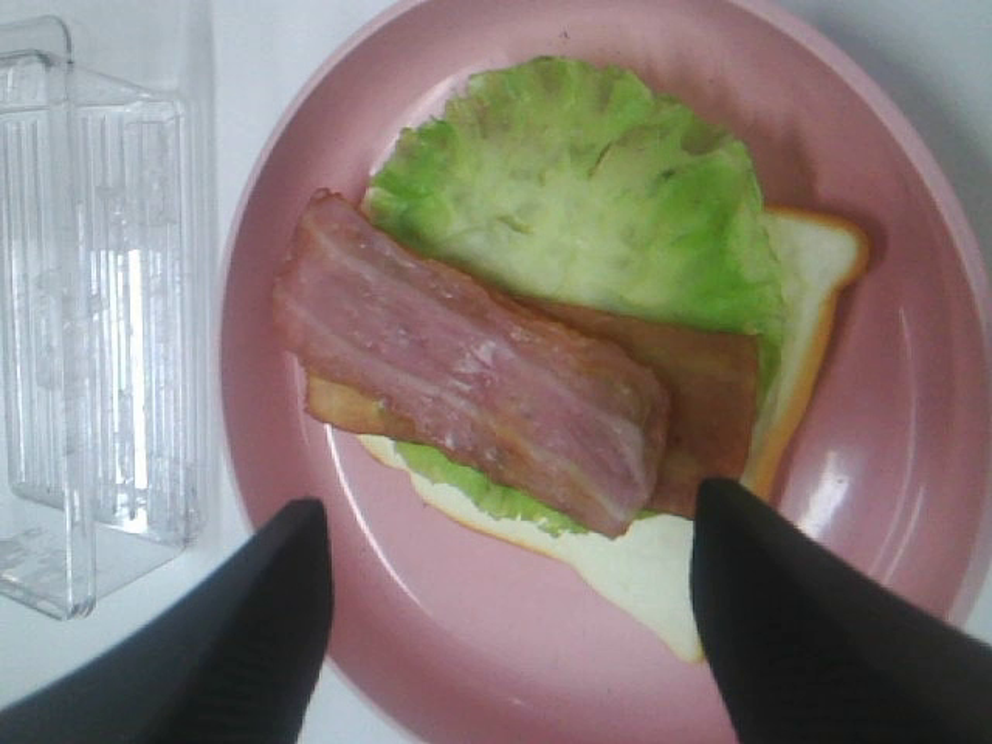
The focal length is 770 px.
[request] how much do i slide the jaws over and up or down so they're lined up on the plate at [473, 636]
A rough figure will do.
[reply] Left: 1 cm, down: 9 cm.
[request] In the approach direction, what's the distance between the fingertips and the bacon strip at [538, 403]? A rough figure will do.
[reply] 7 cm.
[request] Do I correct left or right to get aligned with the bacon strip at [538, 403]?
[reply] Right.
